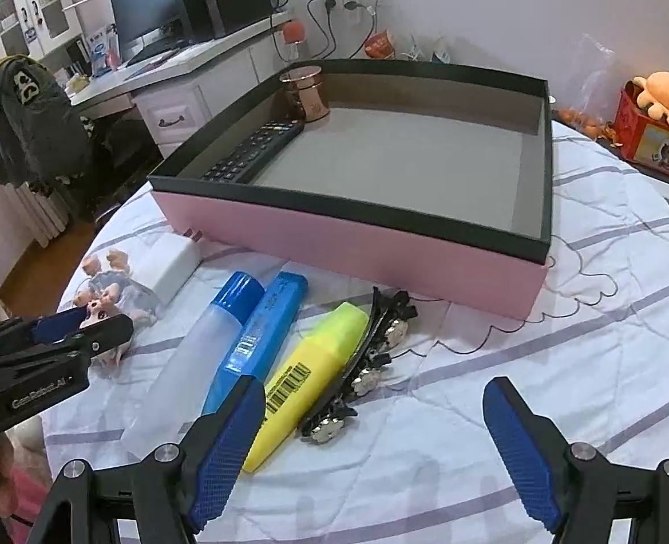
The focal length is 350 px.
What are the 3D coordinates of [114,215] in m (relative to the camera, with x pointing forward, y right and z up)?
(0.332, -0.243, 0.064)

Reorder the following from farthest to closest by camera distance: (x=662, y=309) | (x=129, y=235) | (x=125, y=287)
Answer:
1. (x=129, y=235)
2. (x=125, y=287)
3. (x=662, y=309)

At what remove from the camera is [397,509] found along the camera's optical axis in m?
0.127

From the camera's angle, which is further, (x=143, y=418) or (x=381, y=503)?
(x=143, y=418)

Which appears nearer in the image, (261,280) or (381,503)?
(381,503)

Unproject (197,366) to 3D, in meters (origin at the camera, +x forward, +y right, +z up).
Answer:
(0.180, -0.077, -0.051)

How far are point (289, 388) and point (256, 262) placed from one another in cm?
10.3

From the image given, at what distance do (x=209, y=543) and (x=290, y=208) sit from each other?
7.23 inches

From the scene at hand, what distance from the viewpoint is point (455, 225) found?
0.153 m

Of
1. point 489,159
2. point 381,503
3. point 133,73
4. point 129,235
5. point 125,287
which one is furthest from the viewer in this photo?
point 133,73

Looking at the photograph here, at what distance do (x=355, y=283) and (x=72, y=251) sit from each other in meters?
2.064

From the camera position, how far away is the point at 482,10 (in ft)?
2.546

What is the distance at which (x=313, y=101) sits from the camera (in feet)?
1.120

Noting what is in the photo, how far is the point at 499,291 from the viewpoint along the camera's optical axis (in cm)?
16.7

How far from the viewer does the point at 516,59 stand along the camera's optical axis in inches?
33.15

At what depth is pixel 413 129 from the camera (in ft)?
1.026

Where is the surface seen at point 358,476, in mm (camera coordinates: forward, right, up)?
(141, 9, -93)

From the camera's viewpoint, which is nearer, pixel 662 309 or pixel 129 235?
pixel 662 309

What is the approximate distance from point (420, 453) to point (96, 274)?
0.775 feet

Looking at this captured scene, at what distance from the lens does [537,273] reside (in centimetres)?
14.6

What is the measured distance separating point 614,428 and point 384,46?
1160 millimetres

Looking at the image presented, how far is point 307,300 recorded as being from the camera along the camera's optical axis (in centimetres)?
21.2

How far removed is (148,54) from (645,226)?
1627 mm
